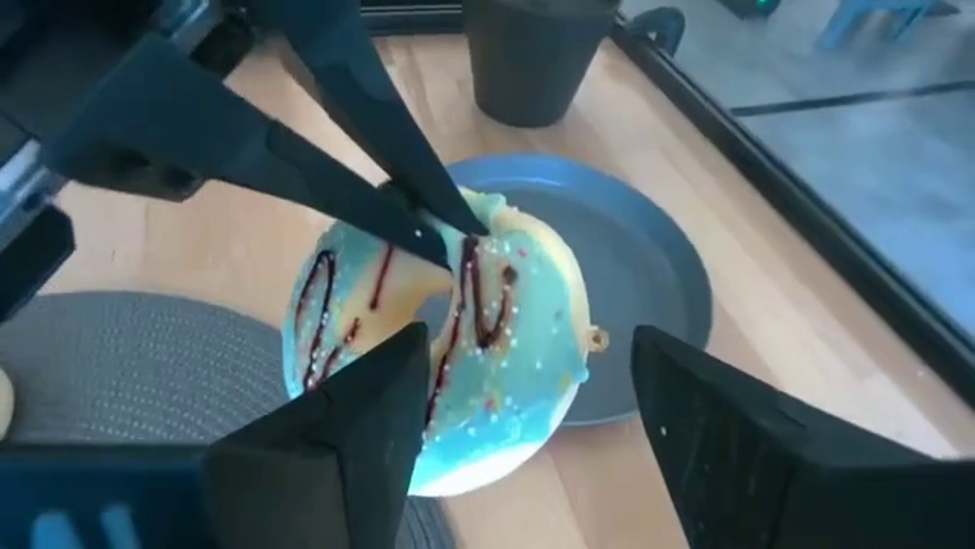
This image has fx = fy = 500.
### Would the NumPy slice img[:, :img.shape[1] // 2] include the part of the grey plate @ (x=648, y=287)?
no

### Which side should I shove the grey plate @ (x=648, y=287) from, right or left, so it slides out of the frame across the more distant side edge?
right

